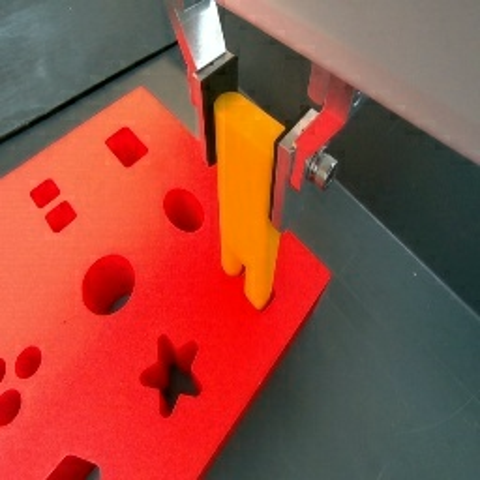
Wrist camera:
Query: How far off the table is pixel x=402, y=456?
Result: ~0 mm
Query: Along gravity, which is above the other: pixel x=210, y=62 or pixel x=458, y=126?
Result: Pixel x=458, y=126
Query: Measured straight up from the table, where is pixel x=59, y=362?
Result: ~46 mm
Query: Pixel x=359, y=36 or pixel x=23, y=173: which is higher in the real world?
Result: Pixel x=359, y=36
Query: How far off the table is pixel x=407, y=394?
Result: ~0 mm
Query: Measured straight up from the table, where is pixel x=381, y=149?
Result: ~46 mm
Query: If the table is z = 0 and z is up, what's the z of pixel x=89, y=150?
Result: ~51 mm
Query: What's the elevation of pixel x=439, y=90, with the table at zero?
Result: ~193 mm
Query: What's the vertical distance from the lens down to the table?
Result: ~228 mm
